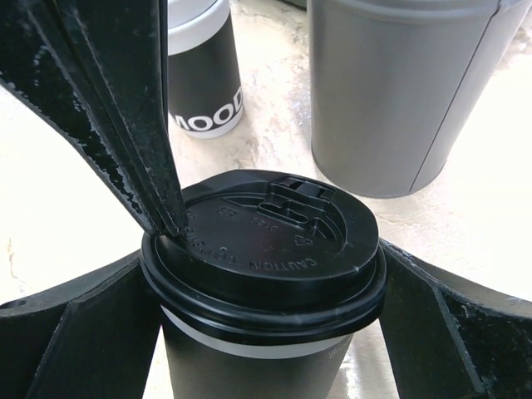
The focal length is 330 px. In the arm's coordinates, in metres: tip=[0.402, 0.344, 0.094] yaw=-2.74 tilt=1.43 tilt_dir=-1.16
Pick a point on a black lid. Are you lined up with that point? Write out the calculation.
Black lid: pixel (278, 262)
Where the gripper would land, going straight down: (269, 243)
Error right in the image ≈ 0.008 m
Error up in the image ≈ -0.026 m
Image right, in the arm's axes = (cos(yaw), sin(yaw)) = (cos(-2.74), sin(-2.74)) = (-0.920, -0.391)
Image up, in the arm's axes = (-sin(yaw), cos(yaw)) = (0.391, -0.920)
Move = error right × image right + error up × image up = 0.008 × (-0.920, -0.391) + (-0.026) × (0.391, -0.920) = (-0.018, 0.021) m
Target = tip + move = (0.402, 0.344) + (-0.018, 0.021) = (0.384, 0.365) m
Distance to move = √((-0.018)² + 0.021²) = 0.028 m
Lined up (within 0.02 m)? 0.028 ≥ 0.02, so no
